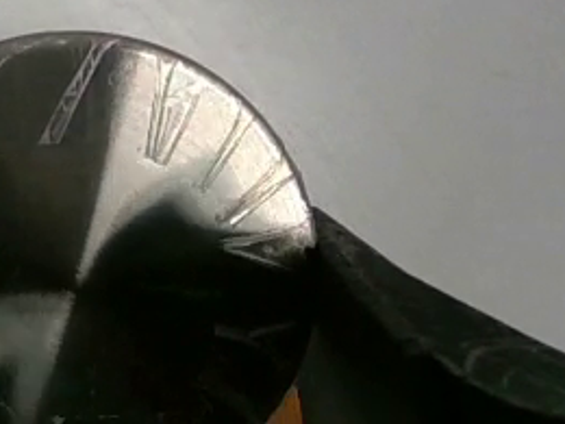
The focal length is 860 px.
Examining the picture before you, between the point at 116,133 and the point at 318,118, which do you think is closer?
the point at 116,133

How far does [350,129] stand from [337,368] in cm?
24.6

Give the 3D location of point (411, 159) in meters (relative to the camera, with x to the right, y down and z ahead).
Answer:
(0.052, -0.022, 0.371)

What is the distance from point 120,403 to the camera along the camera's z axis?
4.49 inches

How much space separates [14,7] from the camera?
0.973 ft

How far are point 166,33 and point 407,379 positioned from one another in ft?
0.823

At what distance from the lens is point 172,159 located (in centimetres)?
11.2

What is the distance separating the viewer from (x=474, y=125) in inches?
14.95

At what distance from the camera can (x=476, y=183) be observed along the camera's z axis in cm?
38.5

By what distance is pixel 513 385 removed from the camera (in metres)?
0.077

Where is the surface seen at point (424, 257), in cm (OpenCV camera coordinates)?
(5.8, 1.8, 37.9)

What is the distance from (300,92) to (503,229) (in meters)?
0.112

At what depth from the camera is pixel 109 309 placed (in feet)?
0.363

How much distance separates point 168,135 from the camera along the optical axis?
112mm

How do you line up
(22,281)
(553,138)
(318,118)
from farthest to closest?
(553,138)
(318,118)
(22,281)

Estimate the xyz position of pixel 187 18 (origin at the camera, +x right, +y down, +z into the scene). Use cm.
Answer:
(-3.6, -7.4, 32.3)

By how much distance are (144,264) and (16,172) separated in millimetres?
21

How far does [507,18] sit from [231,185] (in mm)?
292

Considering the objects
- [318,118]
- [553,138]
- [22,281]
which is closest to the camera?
[22,281]

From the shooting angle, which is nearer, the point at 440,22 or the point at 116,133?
the point at 116,133

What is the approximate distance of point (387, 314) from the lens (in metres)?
0.101
